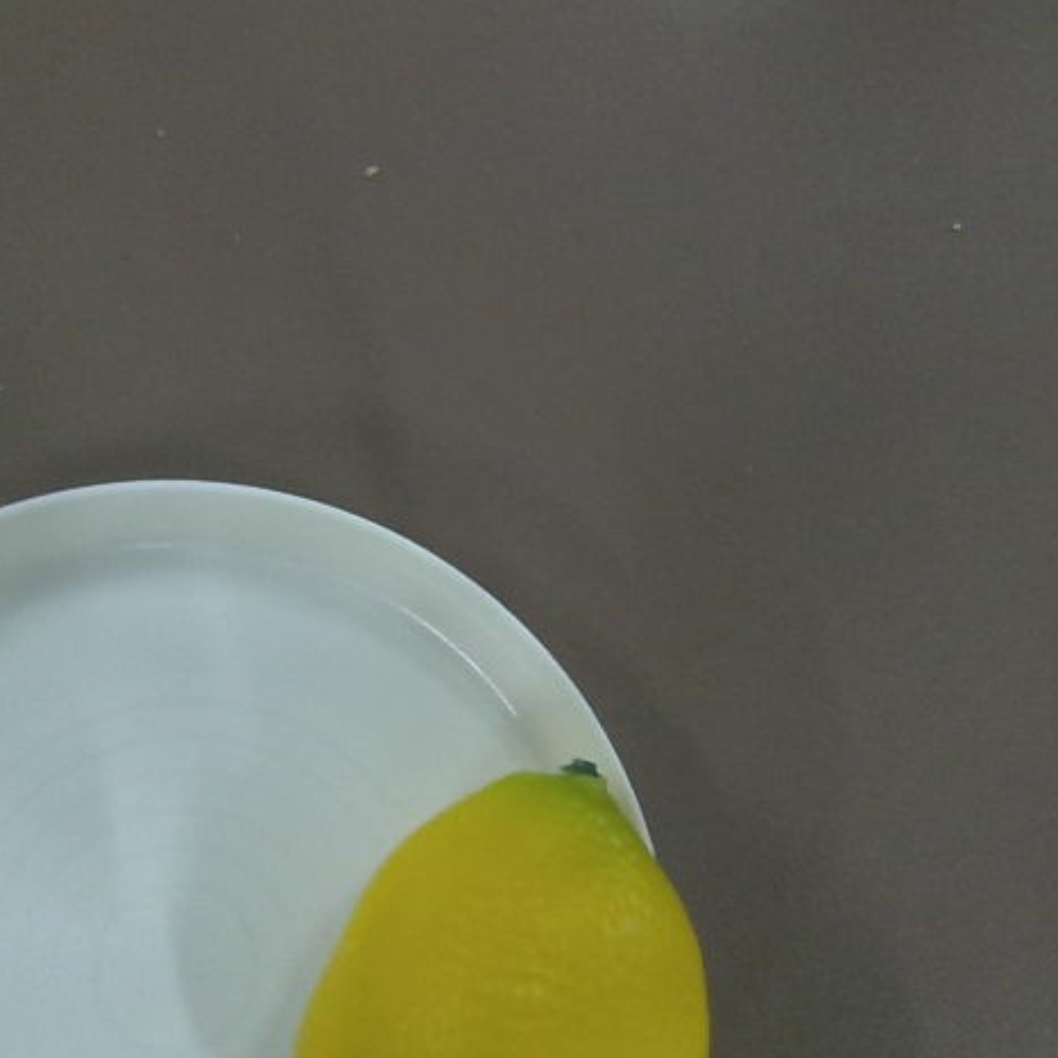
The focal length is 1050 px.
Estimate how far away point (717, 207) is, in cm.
23.1
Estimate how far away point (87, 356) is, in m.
0.220
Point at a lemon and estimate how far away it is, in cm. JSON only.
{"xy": [533, 966], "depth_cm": 15.6}
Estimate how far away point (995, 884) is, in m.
0.214
